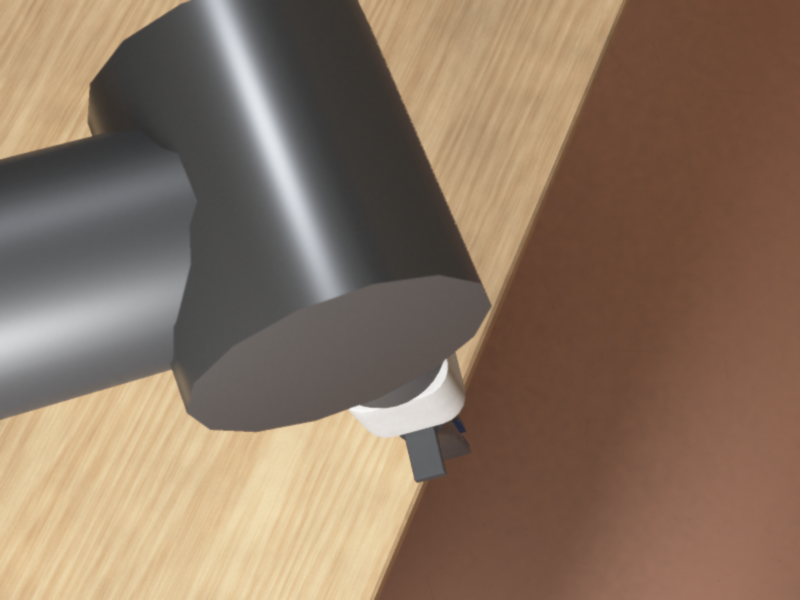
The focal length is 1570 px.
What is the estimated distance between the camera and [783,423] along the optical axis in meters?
1.60

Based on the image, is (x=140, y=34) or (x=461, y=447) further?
(x=461, y=447)

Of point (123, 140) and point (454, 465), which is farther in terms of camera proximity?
point (454, 465)

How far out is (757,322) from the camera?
5.391 ft

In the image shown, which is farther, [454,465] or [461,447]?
[454,465]

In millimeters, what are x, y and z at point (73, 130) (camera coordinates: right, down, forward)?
(-199, -103, 954)

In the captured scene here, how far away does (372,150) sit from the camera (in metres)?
0.44

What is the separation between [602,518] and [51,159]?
1.19 metres

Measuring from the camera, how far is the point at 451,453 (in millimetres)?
747

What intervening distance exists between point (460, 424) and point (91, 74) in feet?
1.22

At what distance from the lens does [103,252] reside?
42.4cm

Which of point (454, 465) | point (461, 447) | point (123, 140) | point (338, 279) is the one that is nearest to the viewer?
point (338, 279)

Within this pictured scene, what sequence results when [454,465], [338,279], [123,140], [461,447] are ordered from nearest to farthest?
[338,279] < [123,140] < [461,447] < [454,465]

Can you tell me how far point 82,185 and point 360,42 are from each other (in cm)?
9.4

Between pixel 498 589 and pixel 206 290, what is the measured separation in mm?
1152

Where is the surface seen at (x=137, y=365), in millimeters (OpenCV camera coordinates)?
(-74, 18, 443)

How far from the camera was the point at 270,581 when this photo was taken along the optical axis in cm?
84.7

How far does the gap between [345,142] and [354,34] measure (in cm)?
4.5

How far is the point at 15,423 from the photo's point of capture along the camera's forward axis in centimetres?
88.1

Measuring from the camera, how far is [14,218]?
0.42m

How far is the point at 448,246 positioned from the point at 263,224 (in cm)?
5.3

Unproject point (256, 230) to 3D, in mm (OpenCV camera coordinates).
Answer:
(-38, -19, 420)

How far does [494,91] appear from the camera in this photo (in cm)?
96.8
